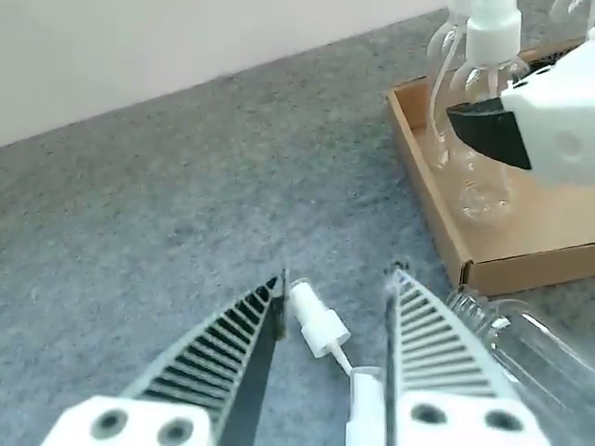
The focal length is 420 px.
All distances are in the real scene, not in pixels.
**Question:** Point (x=517, y=340) and point (x=79, y=89): distance?
**Answer:** I'd say 44.0 centimetres.

**Question:** Point (x=213, y=63) and point (x=181, y=425): distance?
**Answer:** I'd say 41.0 centimetres.

**Question:** Point (x=110, y=139) and point (x=77, y=54): distance?
**Answer:** I'd say 8.5 centimetres.

